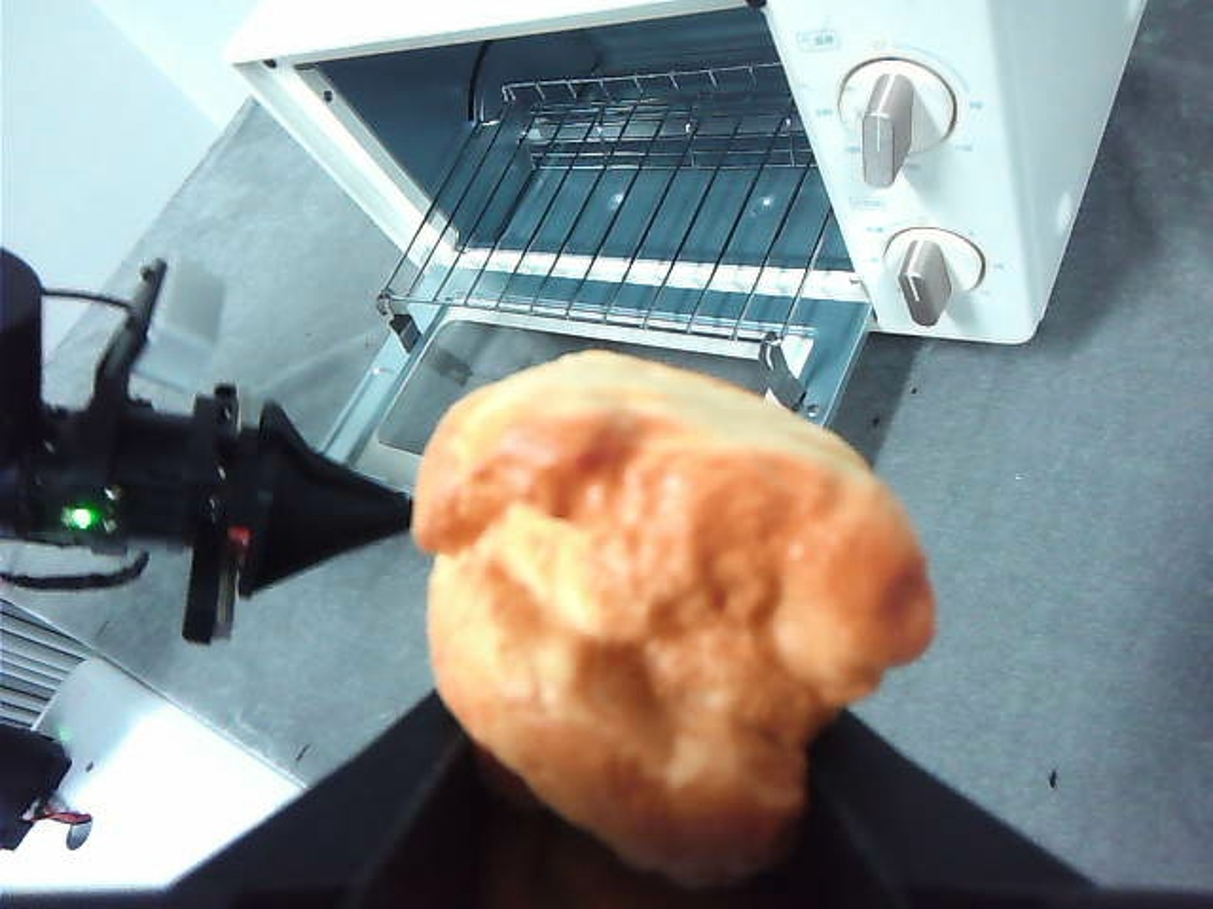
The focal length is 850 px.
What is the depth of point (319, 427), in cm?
57.7
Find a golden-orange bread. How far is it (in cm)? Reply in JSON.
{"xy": [675, 576], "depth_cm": 7.5}
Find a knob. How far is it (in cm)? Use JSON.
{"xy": [895, 103], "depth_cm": 25.6}
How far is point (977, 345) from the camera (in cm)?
39.0
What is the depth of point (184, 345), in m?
0.36
